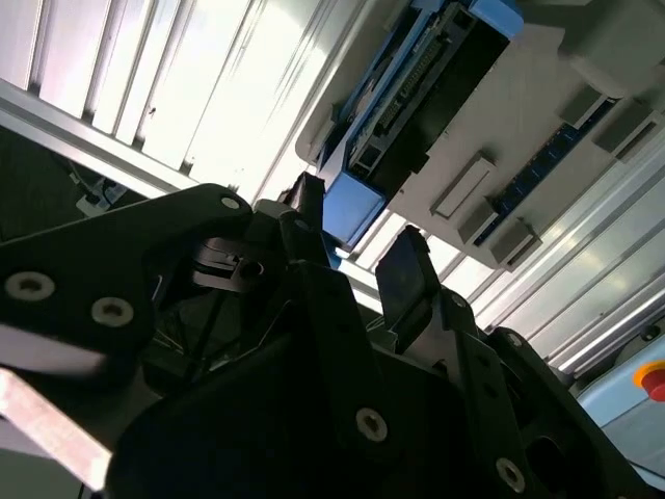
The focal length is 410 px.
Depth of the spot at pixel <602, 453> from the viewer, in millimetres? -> Around 88 millimetres
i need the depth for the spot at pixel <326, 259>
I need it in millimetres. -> Around 109 millimetres
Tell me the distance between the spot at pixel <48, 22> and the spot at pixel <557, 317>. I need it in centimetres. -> Around 48.2 centimetres
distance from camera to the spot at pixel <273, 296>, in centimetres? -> Around 10.2 centimetres
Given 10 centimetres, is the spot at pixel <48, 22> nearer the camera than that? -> Nope
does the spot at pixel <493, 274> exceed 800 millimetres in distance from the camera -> Nope
